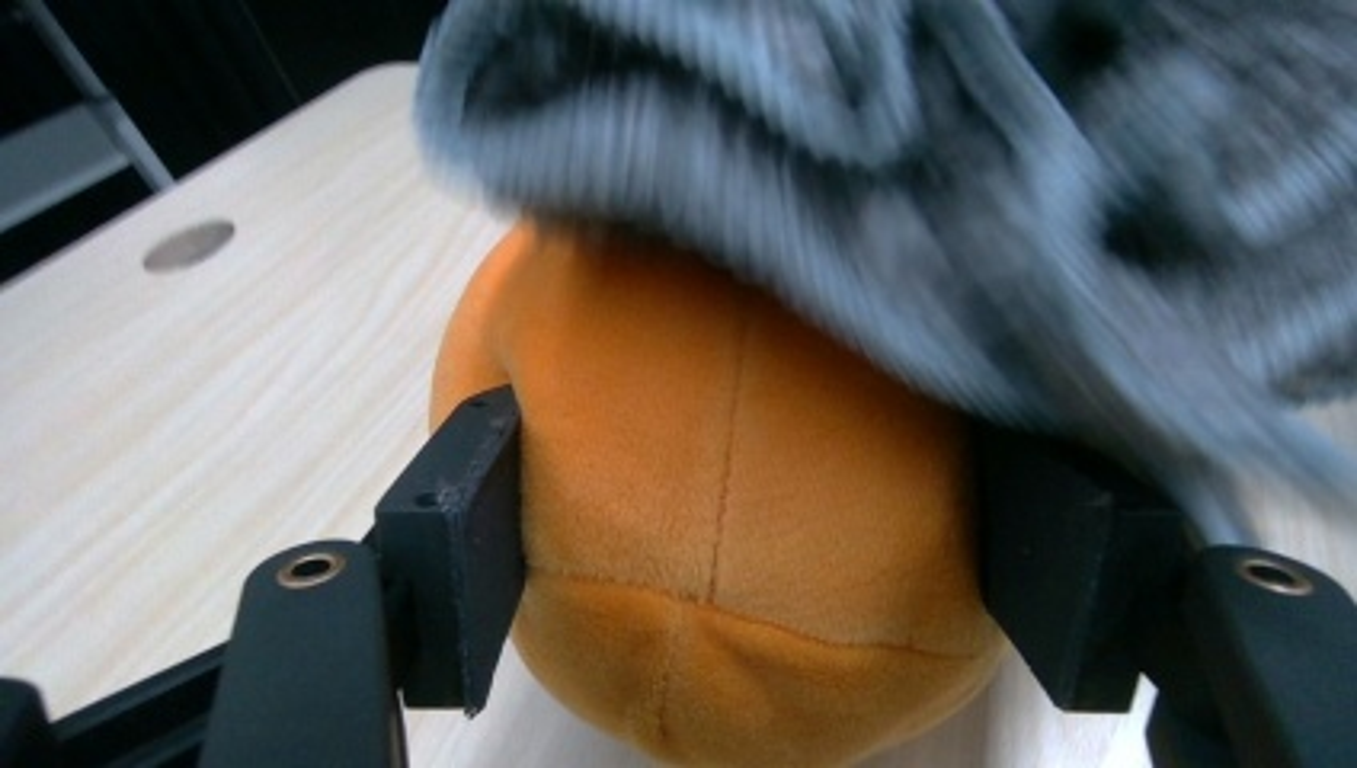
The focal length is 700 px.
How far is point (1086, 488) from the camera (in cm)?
6.9
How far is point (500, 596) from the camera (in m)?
0.082
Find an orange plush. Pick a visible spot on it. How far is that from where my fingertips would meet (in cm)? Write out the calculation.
Where the fingertips would meet: pixel (737, 430), depth ≈ 11.4 cm
Orange plush: pixel (756, 628), depth ≈ 8.1 cm
Forward = object depth − fingertip depth = 8.1 − 11.4 = -3.3 cm
Right of the fingertips ≈ 0.0 cm
Down from the fingertips ≈ 2.1 cm
Distance = √(forward² + right² + down²) = √((-3.3)² + 0.0² + 2.1²) = 3.9 cm
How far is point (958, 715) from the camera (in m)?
0.160
